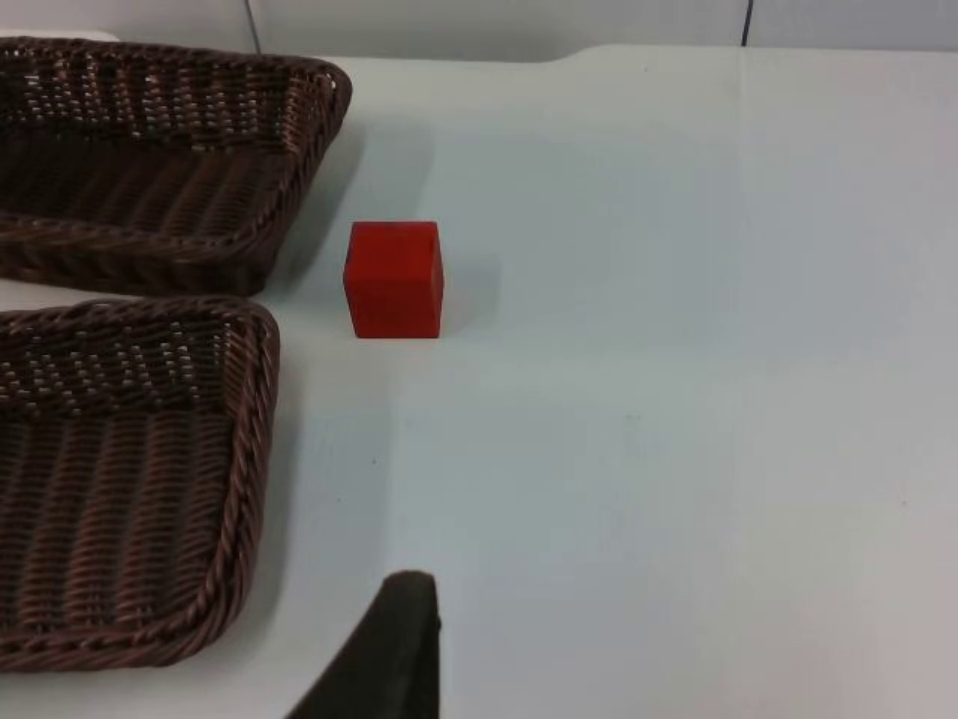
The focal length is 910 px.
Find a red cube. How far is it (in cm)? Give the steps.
Pixel: (394, 261)
Endpoints: (394, 222), (394, 337)
Size in the image = 337 − 222 = 115 px
Actual size ≈ 6.6 cm
Depth = focal length × actual size ÷ size in the image = 910 × 6.6 ÷ 115 = 52.2 cm
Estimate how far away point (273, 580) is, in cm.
43.5
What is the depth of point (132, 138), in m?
0.65
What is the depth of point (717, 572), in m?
0.42
